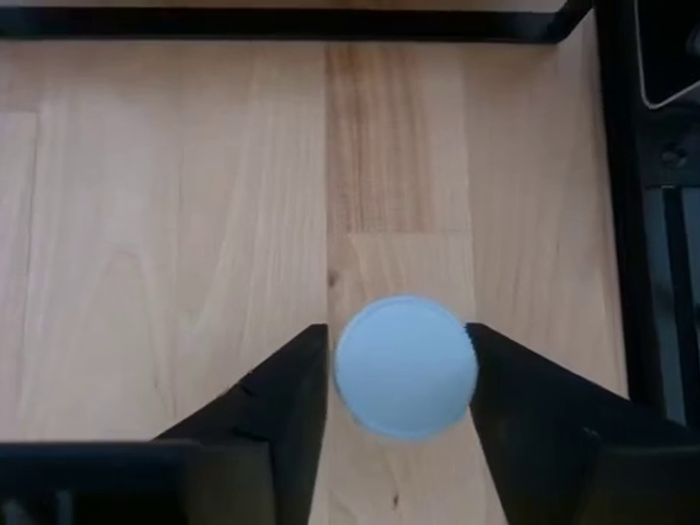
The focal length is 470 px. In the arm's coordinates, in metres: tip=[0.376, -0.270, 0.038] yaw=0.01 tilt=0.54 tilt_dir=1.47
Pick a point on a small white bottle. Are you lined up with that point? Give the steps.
Small white bottle: pixel (407, 369)
Going straight down, the gripper lands at: (393, 349)
Gap right in the picture ≈ 0.000 m
Gap up in the picture ≈ -0.004 m
Picture right, in the arm's axes = (cos(yaw), sin(yaw)) = (cos(0.01), sin(0.01)) = (1.000, 0.010)
Picture up, in the arm's axes = (-sin(yaw), cos(yaw)) = (-0.010, 1.000)
Move = gap right × picture right + gap up × picture up = 0.000 × (1.000, 0.010) + (-0.004) × (-0.010, 1.000) = (0.000, -0.004) m
Goal = tip + move = (0.376, -0.270) + (0.000, -0.004) = (0.376, -0.274) m
Distance to move = √(0.000² + (-0.004)²) = 0.004 m
Lined up (within 0.02 m)? 0.004 < 0.02, so yes
